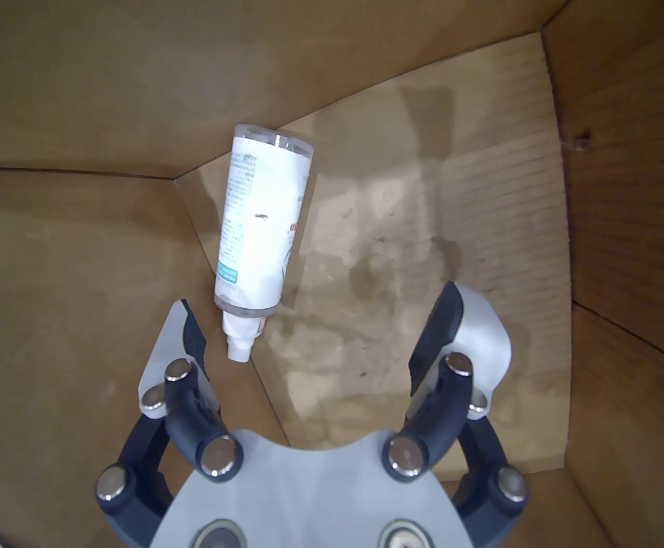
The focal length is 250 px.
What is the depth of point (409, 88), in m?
0.123
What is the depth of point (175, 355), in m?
0.088
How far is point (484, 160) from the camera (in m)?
0.127
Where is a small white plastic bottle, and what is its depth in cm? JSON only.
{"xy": [261, 224], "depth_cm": 13.3}
